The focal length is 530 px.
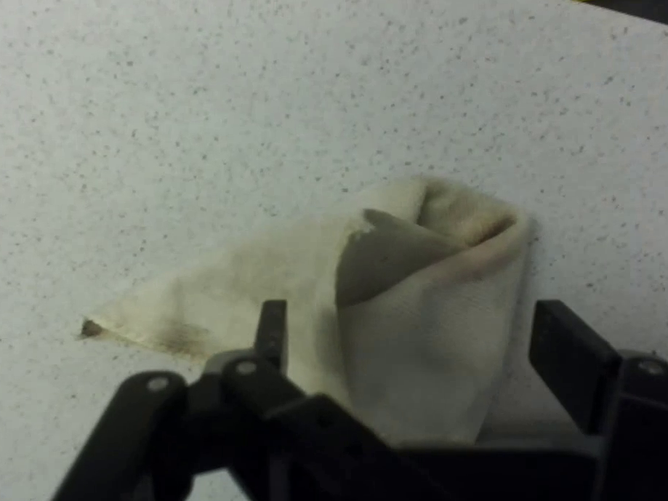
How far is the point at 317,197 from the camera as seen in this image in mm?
247

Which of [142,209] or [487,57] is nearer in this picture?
[487,57]

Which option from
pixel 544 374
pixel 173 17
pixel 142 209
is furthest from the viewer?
pixel 142 209

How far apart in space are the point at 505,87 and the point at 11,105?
0.221 metres

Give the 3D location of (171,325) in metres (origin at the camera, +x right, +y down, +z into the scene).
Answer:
(-0.079, 0.036, 0.255)

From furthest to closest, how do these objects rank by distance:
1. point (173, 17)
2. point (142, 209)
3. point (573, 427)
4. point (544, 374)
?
1. point (573, 427)
2. point (142, 209)
3. point (173, 17)
4. point (544, 374)

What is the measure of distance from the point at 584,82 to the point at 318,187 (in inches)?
4.70

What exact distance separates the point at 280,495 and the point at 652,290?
0.222 metres

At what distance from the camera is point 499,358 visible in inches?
9.81

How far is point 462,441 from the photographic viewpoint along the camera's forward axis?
0.258 m

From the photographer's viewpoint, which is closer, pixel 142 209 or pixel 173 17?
pixel 173 17

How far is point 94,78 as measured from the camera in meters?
0.235

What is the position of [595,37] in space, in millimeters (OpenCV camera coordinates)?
(105, -86, 222)

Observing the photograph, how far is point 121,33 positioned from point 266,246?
113mm

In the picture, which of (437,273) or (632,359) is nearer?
(632,359)

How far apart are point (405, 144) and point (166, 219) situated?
0.386ft

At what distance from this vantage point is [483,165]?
9.46 inches

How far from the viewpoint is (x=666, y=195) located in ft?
0.792

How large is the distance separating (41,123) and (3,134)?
0.020 metres

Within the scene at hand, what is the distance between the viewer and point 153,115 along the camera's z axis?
0.238m

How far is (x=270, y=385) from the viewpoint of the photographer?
0.112 metres

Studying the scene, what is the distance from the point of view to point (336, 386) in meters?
0.227

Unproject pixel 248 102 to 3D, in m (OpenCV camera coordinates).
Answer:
(-0.038, -0.066, 0.235)
